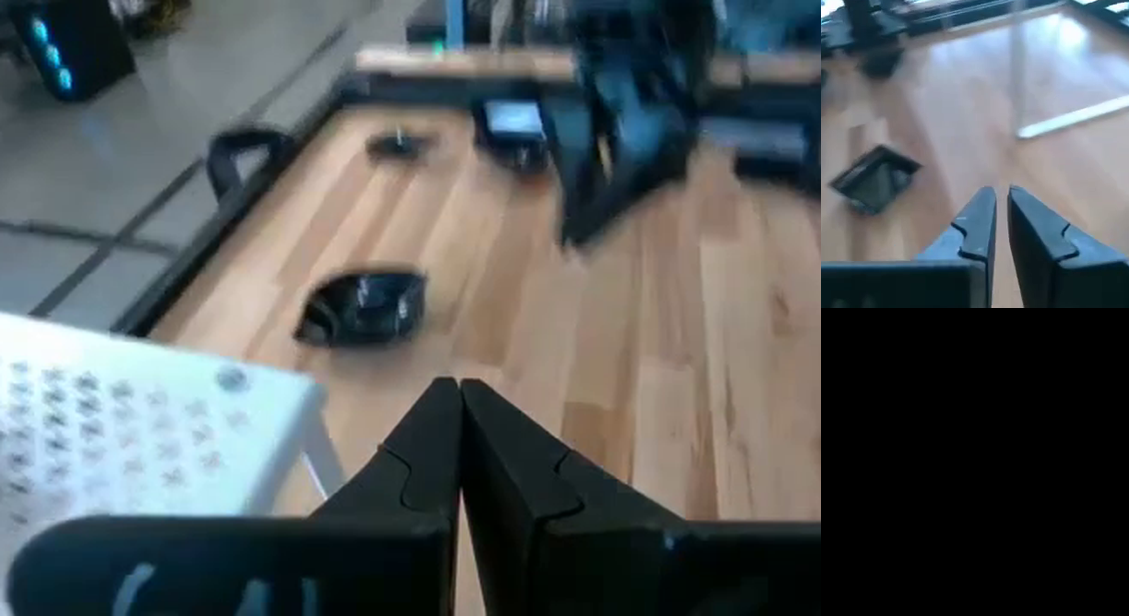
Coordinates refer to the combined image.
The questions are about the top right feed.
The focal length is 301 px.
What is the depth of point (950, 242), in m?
0.065
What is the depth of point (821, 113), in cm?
37.9
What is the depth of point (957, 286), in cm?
3.5
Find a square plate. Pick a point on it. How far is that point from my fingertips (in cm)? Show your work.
Where the fingertips would meet: pixel (1004, 198), depth ≈ 10.9 cm
Square plate: pixel (875, 178), depth ≈ 27.1 cm
Ahead = object depth − fingertip depth = 27.1 − 10.9 = 16.2 cm
Right of the fingertips ≈ -10.1 cm
Down from the fingertips ≈ 1.0 cm
Distance = √(ahead² + right² + down²) = √(16.2² + (-10.1)² + 1.0²) = 19.1 cm
